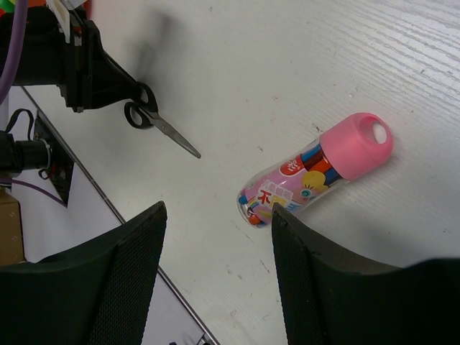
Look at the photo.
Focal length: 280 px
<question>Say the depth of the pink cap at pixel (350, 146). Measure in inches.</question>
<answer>Around 7.7 inches</answer>
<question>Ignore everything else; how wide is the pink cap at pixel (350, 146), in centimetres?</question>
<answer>Around 4.6 centimetres</answer>
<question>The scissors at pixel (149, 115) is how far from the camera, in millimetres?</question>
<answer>Around 383 millimetres</answer>
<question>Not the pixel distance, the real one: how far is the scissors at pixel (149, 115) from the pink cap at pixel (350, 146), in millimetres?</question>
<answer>Around 278 millimetres</answer>
